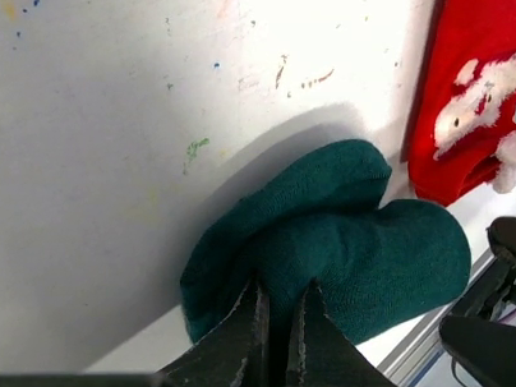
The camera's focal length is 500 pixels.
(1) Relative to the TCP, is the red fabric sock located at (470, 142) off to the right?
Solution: yes
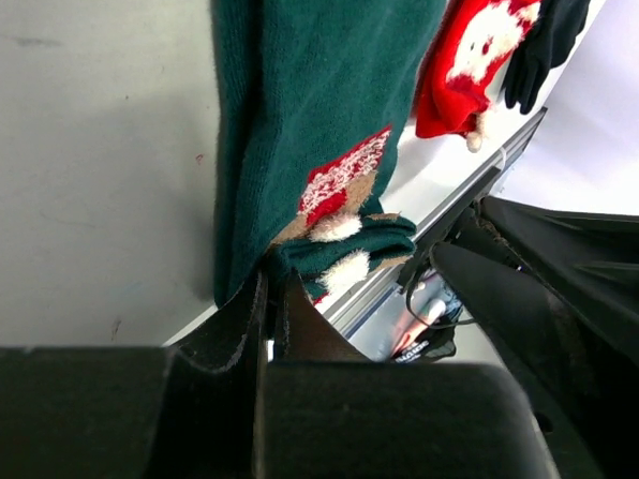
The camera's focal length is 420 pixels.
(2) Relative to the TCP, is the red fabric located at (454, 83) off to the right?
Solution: yes
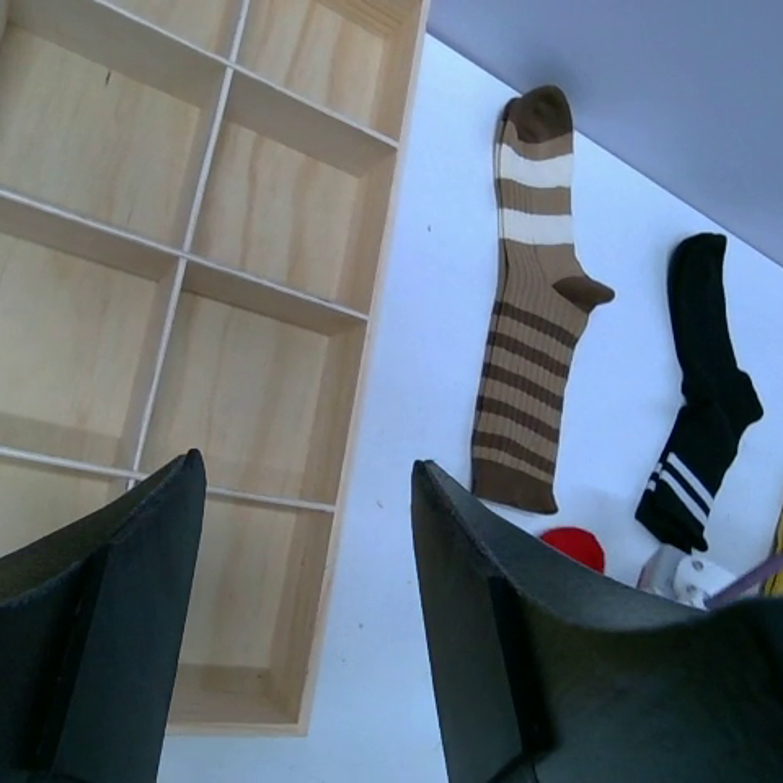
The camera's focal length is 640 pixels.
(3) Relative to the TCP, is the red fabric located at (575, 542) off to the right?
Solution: yes
